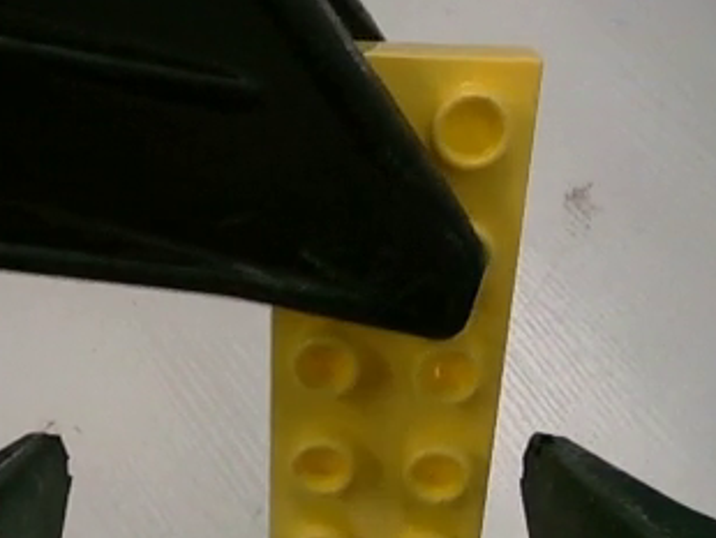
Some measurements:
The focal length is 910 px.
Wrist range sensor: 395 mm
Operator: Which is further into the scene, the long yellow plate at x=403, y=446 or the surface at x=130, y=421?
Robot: the surface at x=130, y=421
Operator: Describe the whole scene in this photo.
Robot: A yellow studded toy brick lies on a pale, lightly marked surface and runs out of the bottom of the view. A large black part reaches in from the left and covers some of the brick. Two more dark tips show at the lower left and lower right edges.
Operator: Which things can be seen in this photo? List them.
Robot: A yellow studded toy brick, black gripper parts, a pale surface
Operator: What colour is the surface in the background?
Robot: Whitish grey
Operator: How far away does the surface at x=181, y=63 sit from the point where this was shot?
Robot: 10.0 centimeters
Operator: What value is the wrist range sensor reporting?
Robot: 395 mm
